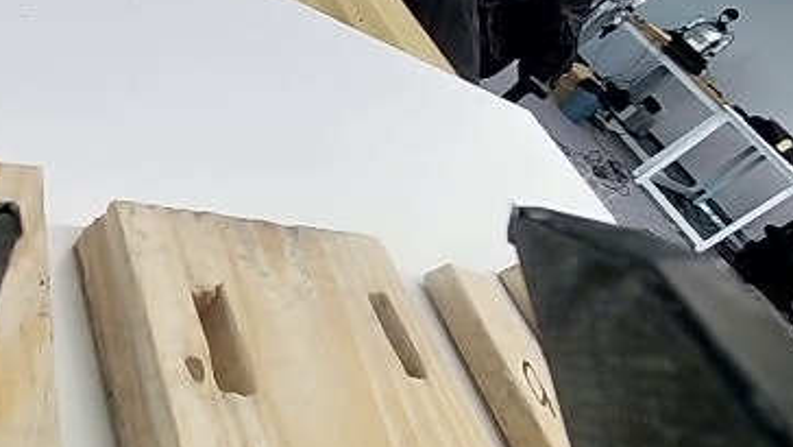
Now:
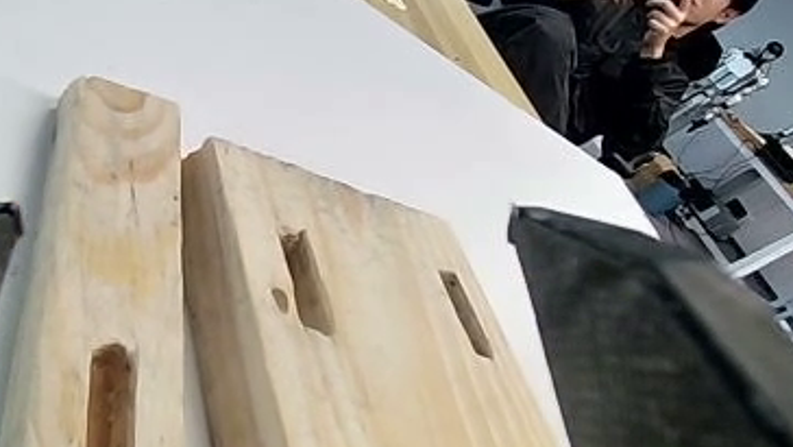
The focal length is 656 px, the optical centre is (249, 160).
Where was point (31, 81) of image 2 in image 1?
out of view
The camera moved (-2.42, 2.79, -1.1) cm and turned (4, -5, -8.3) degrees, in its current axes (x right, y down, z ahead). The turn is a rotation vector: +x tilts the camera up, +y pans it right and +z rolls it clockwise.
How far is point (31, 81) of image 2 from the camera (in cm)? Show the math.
Match in image 1: out of view, so can't triangulate
Depth by eye ~ 22.2 cm
